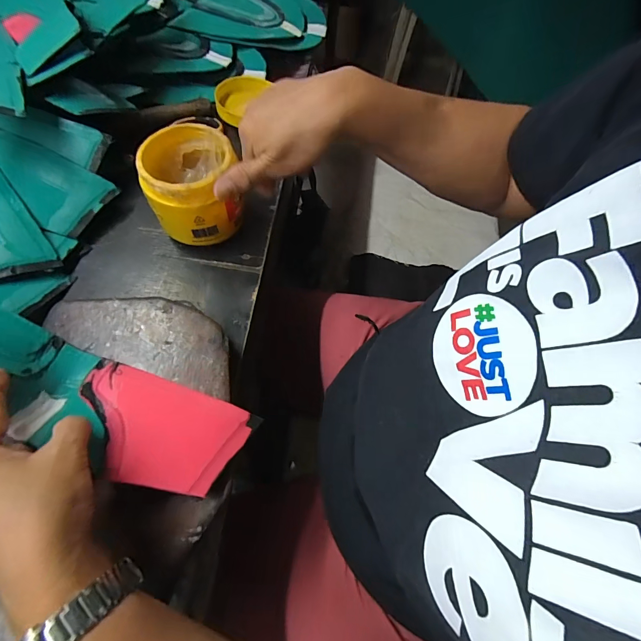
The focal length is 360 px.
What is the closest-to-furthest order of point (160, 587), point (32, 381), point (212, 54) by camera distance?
point (160, 587)
point (32, 381)
point (212, 54)

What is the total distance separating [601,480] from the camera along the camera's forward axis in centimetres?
14.4

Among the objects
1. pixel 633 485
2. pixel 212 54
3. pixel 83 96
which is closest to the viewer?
pixel 633 485

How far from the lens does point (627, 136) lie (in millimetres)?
182

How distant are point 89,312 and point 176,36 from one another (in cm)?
43.0

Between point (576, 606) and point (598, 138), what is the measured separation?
0.230 metres

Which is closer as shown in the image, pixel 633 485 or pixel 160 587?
pixel 633 485

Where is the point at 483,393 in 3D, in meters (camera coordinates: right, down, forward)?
(0.095, 0.043, 0.214)

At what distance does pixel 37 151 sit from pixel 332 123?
32.5 cm

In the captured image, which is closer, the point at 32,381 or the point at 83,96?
the point at 32,381

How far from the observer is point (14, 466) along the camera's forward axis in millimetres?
210

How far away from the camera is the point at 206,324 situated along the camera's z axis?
0.341m

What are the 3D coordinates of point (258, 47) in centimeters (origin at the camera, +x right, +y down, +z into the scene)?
(-9.2, -40.3, 53.9)

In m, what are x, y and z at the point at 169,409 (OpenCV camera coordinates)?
(-0.121, 0.071, 0.293)

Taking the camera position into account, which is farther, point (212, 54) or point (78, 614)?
point (212, 54)

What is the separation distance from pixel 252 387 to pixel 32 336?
1.148 ft

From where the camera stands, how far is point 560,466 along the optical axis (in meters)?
0.159

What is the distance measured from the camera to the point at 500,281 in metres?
0.207

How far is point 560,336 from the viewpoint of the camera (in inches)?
7.04

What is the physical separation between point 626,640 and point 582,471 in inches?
2.10

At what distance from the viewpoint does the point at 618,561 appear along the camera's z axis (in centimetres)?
13.0

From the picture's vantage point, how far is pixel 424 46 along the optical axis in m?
1.685

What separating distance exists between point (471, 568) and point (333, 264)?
2.332 ft
